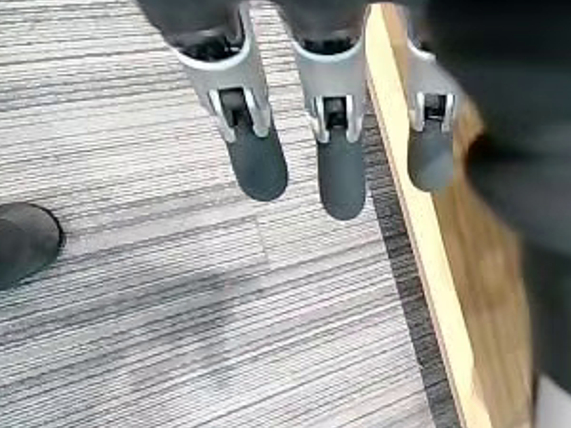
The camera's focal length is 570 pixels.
Question: What is the depth value of the point at (10, 111)?
A. 25.7 centimetres
B. 54.9 centimetres
Answer: B.

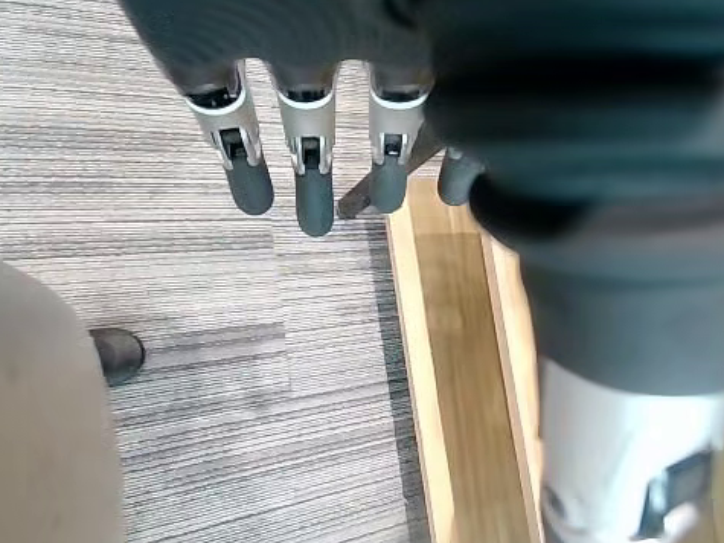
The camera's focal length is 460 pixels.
Question: What is the depth value of the point at (166, 275)?
A. 52.5 centimetres
B. 78.3 centimetres
Answer: A.

